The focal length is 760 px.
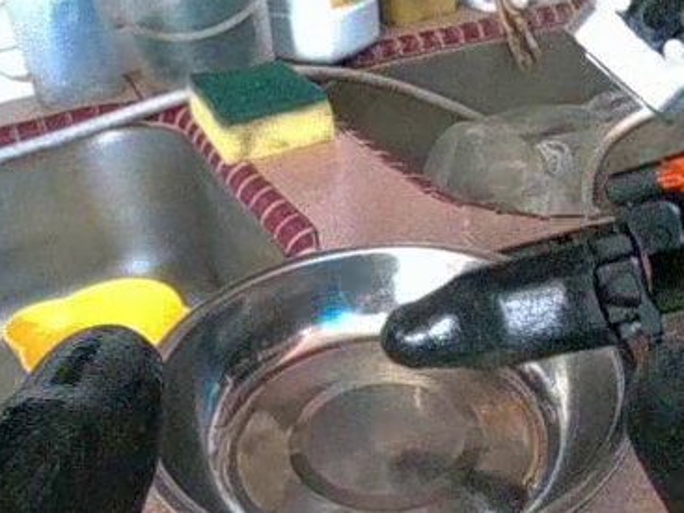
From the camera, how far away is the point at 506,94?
66.3cm

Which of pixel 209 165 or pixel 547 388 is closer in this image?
pixel 547 388

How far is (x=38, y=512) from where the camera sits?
65 millimetres

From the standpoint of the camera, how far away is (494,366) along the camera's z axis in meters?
0.231

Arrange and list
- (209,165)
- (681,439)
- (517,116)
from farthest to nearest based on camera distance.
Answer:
(517,116) → (209,165) → (681,439)

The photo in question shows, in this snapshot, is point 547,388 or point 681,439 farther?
point 547,388

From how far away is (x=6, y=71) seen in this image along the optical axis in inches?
22.71

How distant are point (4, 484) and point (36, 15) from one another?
523 mm

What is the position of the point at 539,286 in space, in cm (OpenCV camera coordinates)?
(5.6, 0.9, 21.5)

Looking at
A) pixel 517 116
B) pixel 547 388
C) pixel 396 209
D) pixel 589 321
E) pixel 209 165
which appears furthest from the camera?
pixel 517 116

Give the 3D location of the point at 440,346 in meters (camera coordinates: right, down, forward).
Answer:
(0.031, 0.028, 0.234)

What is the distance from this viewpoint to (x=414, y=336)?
0.239 m

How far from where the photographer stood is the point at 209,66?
20.28 inches

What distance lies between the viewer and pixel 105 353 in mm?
92

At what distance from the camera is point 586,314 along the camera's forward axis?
0.685 feet

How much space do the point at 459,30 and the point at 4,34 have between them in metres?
0.357

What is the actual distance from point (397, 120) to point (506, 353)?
1.350ft

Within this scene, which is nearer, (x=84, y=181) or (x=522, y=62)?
(x=84, y=181)

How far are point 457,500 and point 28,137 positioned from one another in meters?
0.439

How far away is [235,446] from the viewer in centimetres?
23.3

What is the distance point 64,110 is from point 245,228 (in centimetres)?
21.6

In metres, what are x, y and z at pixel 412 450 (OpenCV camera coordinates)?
(0.021, 0.059, 0.226)

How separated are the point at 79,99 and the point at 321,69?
0.580ft
